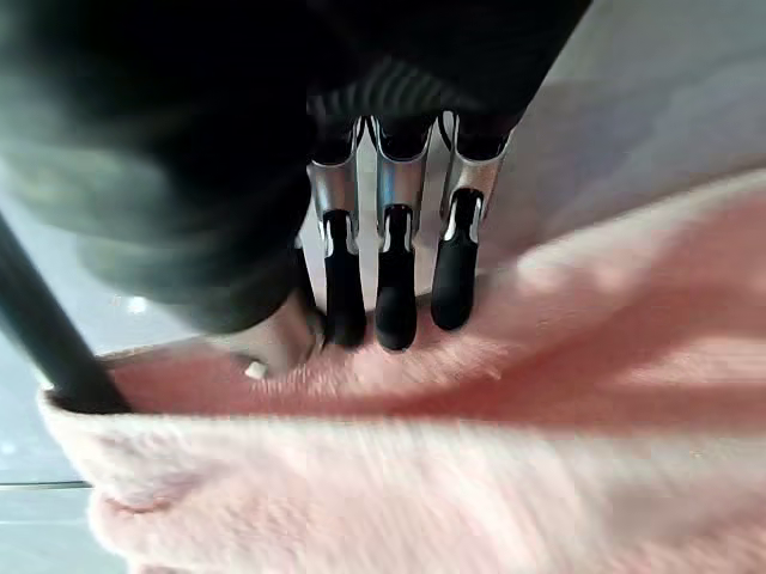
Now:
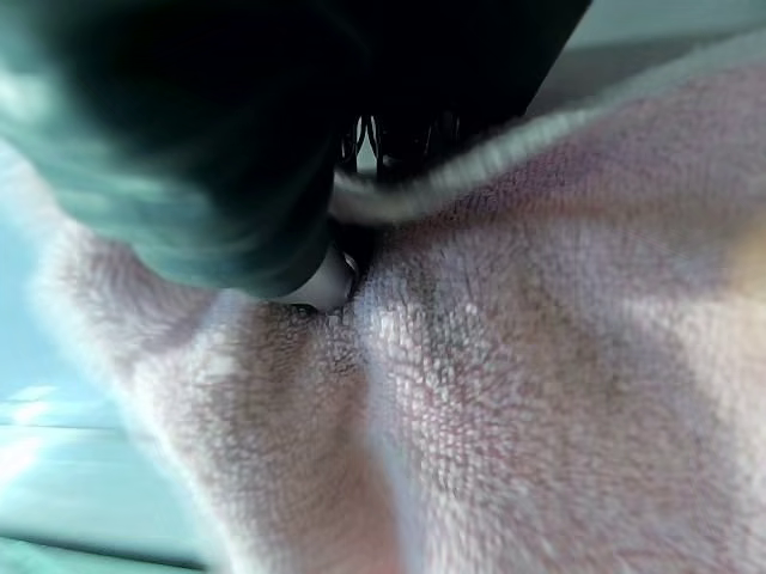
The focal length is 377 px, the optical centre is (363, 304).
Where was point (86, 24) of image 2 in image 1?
on the gripper
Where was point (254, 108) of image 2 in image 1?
on the gripper
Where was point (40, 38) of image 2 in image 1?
on the gripper
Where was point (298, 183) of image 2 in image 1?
on the gripper
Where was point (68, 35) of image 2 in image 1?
on the gripper
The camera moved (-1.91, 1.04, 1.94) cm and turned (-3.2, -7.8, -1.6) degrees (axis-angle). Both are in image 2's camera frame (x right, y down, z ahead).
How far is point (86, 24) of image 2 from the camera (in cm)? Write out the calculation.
Same point in image 1: it moves with the camera, so can't triangulate
Depth by eye ≈ 4.0 cm
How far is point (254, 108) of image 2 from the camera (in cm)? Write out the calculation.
Same point in image 1: it moves with the camera, so can't triangulate
Depth by eye ≈ 6.0 cm
